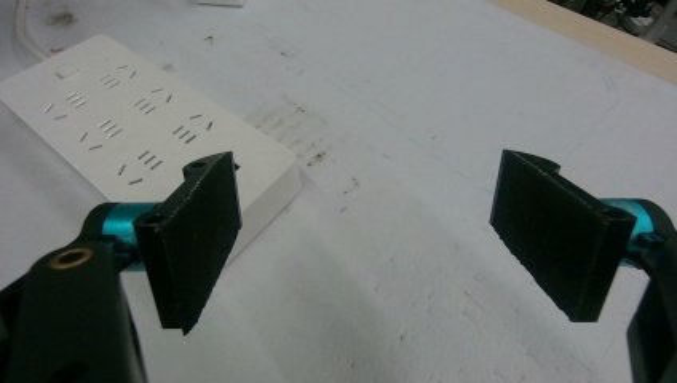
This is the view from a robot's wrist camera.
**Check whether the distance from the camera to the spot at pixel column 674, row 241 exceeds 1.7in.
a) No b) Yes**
b) Yes

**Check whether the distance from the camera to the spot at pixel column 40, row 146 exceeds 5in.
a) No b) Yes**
b) Yes

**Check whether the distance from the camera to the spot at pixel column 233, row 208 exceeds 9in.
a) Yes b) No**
b) No

